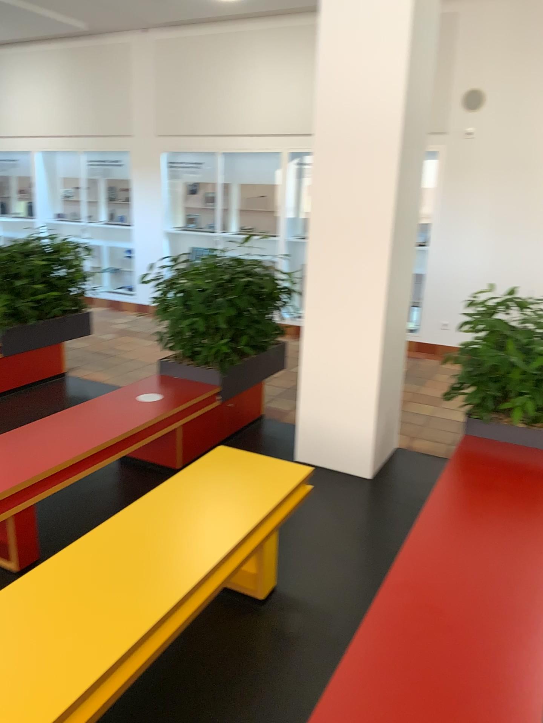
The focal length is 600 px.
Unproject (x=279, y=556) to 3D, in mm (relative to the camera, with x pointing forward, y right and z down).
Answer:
(2818, 45, 951)

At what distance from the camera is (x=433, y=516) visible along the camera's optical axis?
2.35m

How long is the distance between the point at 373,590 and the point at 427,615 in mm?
858

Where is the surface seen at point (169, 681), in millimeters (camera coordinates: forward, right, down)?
(2070, -346, 1127)

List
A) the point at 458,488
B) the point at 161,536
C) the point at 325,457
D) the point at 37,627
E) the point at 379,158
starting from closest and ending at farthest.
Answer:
the point at 37,627 → the point at 161,536 → the point at 458,488 → the point at 379,158 → the point at 325,457

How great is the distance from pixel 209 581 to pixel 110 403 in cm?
165

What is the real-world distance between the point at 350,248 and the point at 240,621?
78.9 inches

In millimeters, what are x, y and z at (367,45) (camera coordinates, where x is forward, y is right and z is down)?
(3080, 498, -1581)

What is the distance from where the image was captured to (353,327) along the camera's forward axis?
344 cm

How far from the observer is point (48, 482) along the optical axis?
2.66 meters

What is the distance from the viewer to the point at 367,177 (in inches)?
127

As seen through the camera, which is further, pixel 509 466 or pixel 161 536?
pixel 509 466

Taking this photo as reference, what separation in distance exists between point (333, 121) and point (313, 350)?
1.29 metres

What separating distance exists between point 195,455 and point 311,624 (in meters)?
1.61

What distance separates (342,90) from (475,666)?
276 centimetres

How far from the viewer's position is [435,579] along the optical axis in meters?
1.96

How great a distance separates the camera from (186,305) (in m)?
3.79

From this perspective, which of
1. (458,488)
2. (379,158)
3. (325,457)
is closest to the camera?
(458,488)

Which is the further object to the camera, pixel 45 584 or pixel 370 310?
pixel 370 310

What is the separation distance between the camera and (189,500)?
2395 mm

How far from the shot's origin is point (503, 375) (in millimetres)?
3074

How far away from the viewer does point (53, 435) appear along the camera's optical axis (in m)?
2.99
